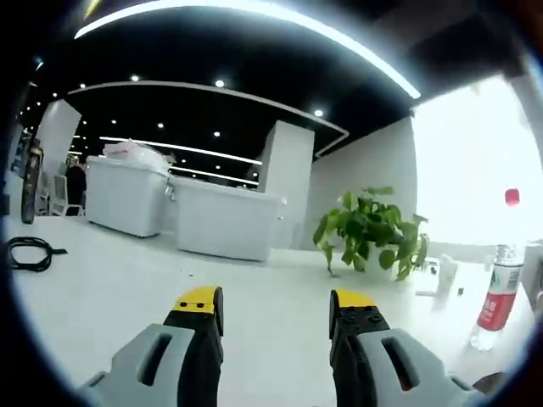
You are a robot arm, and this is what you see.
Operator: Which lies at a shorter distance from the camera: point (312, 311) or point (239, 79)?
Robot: Point (312, 311).
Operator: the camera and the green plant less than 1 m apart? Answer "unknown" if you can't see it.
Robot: Yes.
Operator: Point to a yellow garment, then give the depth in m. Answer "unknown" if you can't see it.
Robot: unknown
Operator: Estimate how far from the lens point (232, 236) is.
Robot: 0.57 m.
